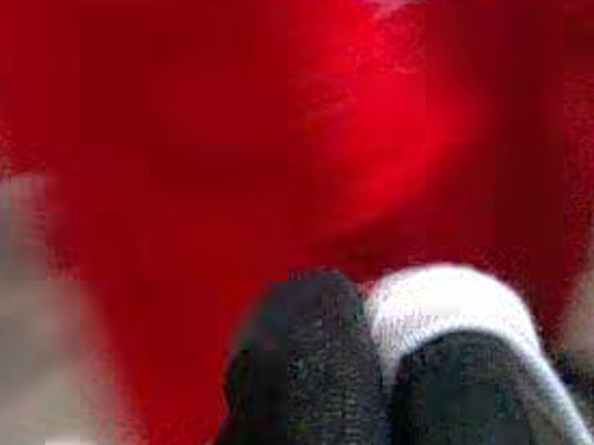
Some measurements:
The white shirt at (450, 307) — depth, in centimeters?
Seen from the camera, the white shirt at (450, 307) lies at a depth of 8.5 cm.
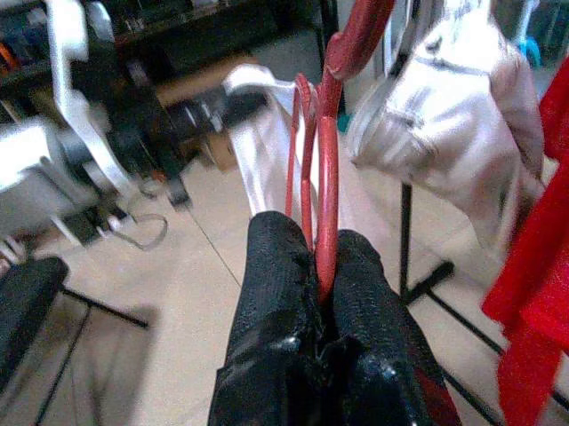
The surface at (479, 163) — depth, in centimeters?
Seen from the camera, the surface at (479, 163) lies at a depth of 44.2 cm.
